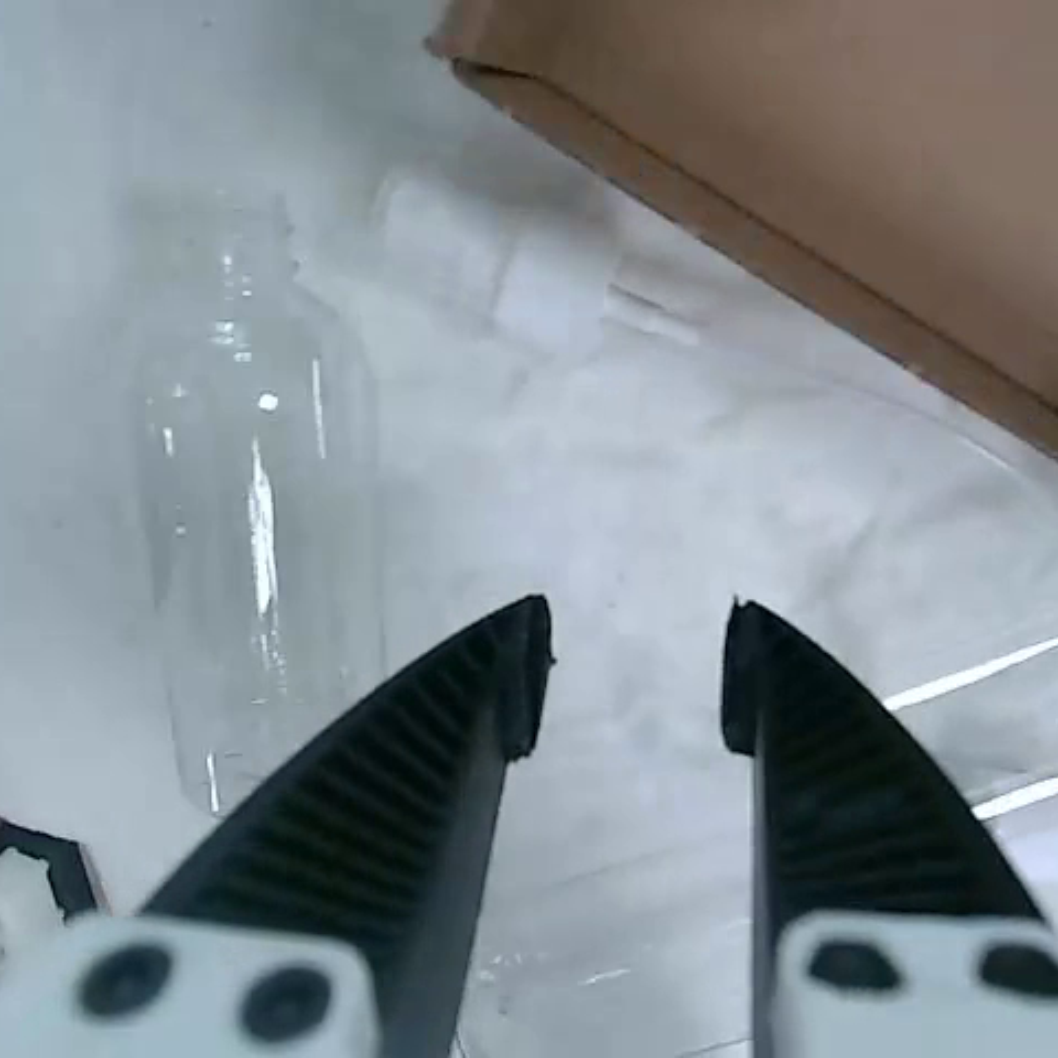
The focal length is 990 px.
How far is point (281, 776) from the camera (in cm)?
9.9
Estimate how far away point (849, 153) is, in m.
0.177
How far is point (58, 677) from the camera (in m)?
0.221
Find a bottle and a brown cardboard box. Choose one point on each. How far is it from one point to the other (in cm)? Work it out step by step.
Bottle: pixel (254, 386), depth ≈ 19.2 cm
Brown cardboard box: pixel (1041, 199), depth ≈ 17.9 cm
Gap in the image plane ≈ 15.0 cm
Depth gap = 19.2 − 17.9 = 1.3 cm
Total distance = √(gap in the image plane² + depth gap²) = √(15.0² + 1.3²) = 15.1 cm
